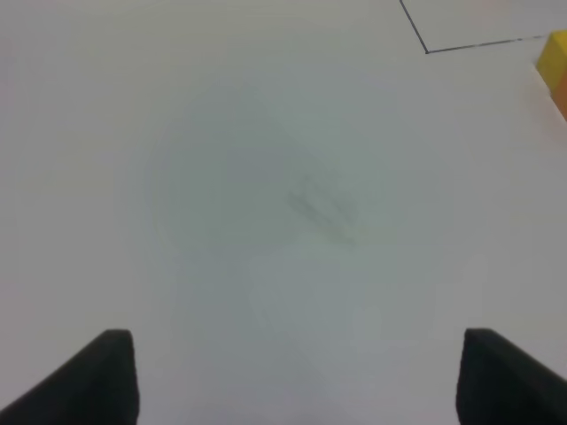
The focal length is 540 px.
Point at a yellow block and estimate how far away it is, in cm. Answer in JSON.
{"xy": [552, 64], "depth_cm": 45.8}
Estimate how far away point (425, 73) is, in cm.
47.9
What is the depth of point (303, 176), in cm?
42.1
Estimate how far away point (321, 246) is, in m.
0.385
